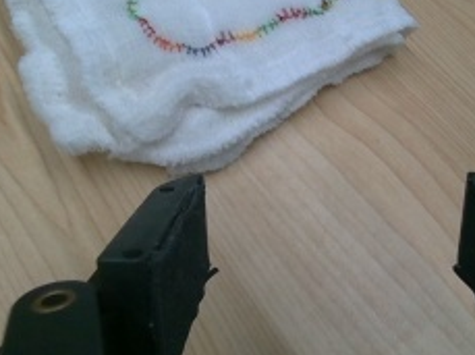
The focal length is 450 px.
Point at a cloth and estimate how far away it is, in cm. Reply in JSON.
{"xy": [191, 23], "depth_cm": 17.1}
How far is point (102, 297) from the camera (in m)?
0.067
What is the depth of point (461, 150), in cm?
20.2
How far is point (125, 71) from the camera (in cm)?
15.5
